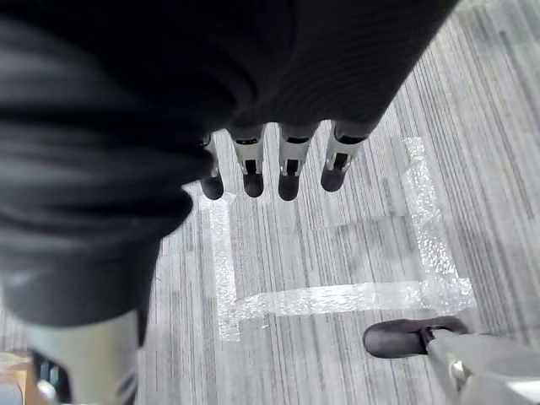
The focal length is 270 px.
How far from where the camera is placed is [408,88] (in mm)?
598

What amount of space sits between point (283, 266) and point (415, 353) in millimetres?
299

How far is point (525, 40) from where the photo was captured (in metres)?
0.54

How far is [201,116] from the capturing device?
0.06 metres

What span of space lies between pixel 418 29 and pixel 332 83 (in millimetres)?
23

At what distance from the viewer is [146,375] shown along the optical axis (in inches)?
28.76

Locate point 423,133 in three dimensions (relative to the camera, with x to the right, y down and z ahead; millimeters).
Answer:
(361, -179, 576)

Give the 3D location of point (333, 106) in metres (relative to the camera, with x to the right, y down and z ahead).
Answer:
(0.026, -0.037, 0.091)

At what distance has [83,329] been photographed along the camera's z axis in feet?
0.21

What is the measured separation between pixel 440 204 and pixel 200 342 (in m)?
0.65

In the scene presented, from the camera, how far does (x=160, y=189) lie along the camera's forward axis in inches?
2.53

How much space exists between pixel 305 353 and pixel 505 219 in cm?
48.7

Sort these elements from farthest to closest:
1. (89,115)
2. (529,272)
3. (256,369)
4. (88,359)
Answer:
1. (256,369)
2. (529,272)
3. (88,359)
4. (89,115)

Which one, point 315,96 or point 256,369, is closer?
point 315,96

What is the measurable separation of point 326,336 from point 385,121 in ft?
1.64

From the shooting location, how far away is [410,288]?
54.3cm

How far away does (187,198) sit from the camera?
0.08 m

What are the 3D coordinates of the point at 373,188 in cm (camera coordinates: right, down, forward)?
(25.9, -6.1, 59.1)

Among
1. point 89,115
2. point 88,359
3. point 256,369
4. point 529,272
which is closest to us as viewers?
point 89,115

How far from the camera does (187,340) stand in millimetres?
698

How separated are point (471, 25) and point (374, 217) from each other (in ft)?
1.56

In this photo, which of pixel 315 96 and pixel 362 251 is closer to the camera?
pixel 315 96

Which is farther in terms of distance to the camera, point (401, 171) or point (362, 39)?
point (401, 171)
